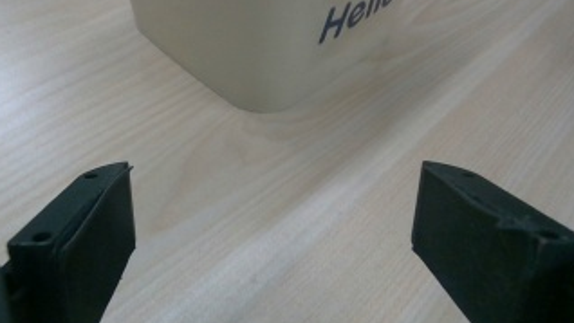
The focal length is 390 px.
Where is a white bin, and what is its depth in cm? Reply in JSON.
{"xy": [257, 9], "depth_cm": 17.4}
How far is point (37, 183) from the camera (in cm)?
19.0
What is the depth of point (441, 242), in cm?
8.7
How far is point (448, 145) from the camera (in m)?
0.217
